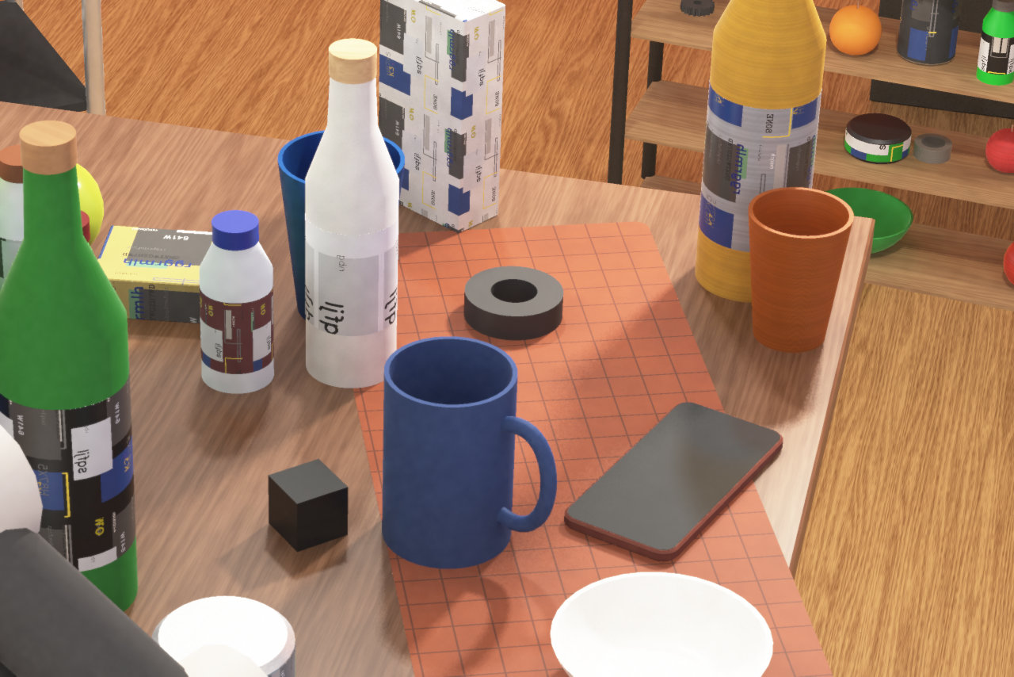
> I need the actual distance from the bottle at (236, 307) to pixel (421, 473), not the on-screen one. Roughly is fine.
Roughly 0.2 meters.
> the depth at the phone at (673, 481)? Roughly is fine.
The depth is 1.8 meters.
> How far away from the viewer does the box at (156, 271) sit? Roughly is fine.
Close to 2.0 meters.
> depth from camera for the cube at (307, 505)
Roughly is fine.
Maybe 1.7 meters.
